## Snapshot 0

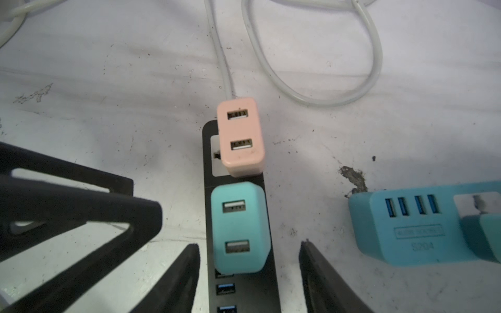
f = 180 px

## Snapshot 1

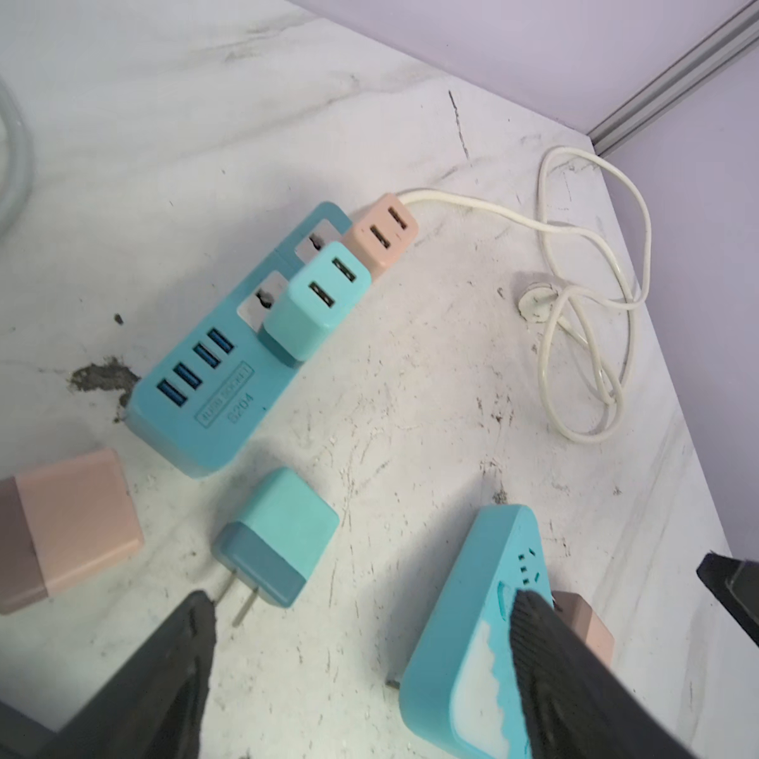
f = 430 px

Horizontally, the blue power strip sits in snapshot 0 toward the right.
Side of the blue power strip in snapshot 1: left.
